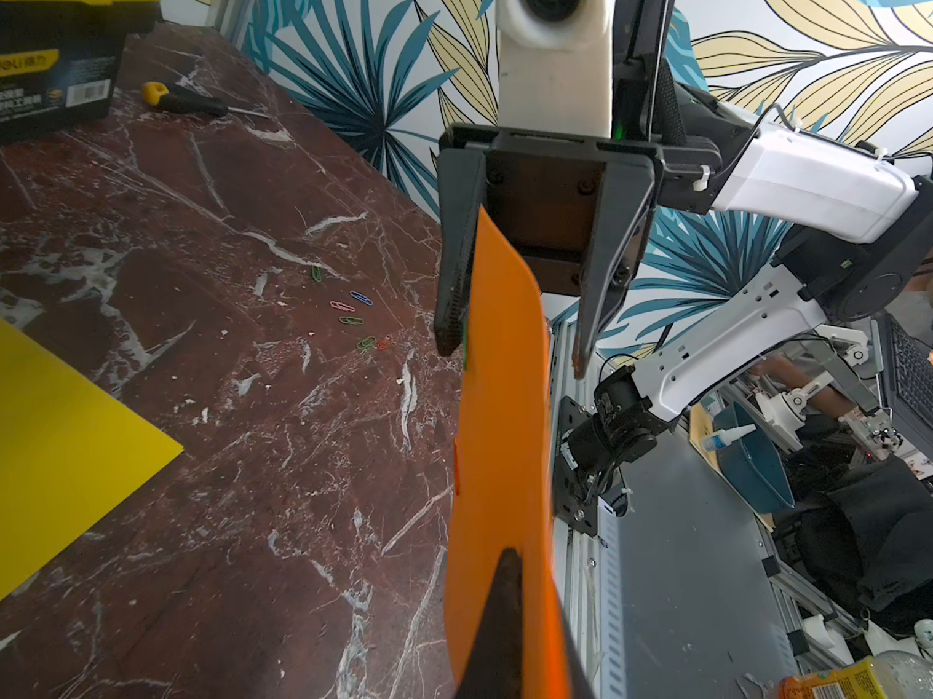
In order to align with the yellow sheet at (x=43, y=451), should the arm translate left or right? Left
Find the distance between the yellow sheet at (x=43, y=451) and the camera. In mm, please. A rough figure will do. 246 millimetres
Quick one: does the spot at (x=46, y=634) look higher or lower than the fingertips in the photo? Lower
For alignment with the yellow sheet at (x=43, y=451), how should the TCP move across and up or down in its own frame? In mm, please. 284 millimetres left / 84 millimetres down
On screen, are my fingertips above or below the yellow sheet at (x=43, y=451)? Below
